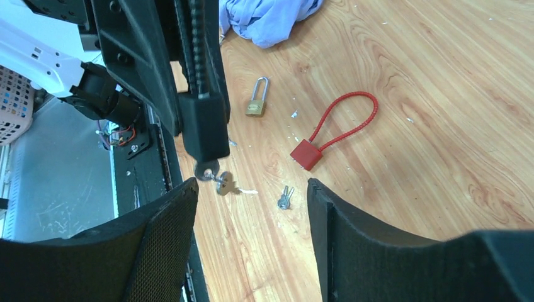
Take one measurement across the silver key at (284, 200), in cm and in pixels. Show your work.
Real size ≈ 3.3 cm
Edges: (282, 209), (288, 186)
Size in pixels = √((288 − 282)² + (209 − 186)²) = 24 px
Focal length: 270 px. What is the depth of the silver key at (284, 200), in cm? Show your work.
Depth = focal length × real size / size in pixels = 270 × 3.3 / 24 = 37.1 cm
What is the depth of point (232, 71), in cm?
51.4
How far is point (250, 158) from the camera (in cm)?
42.8
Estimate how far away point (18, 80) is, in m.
0.81
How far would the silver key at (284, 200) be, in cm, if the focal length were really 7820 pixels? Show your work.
Depth = focal length × real size / size in pixels = 7820 × 3.3 / 24 = 1075.2 cm
